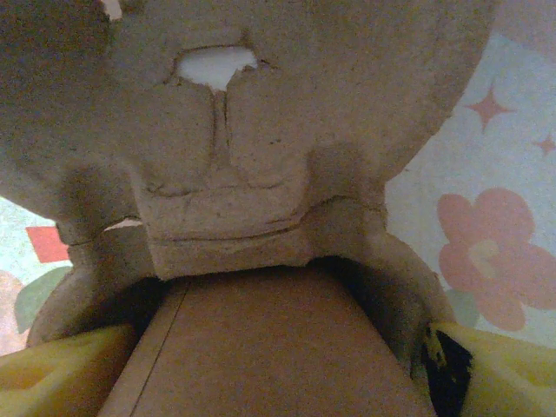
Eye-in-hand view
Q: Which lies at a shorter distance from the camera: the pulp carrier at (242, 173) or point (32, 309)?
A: Closer: the pulp carrier at (242, 173)
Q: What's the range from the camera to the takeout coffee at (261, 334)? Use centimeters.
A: 6.8 centimeters from the camera.
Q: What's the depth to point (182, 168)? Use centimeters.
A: Point (182, 168) sits about 7.7 centimeters away.
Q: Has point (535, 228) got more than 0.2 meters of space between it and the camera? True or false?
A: false
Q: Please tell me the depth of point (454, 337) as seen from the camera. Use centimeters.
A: About 7.8 centimeters.
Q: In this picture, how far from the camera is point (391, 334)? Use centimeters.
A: That's 9.5 centimeters.
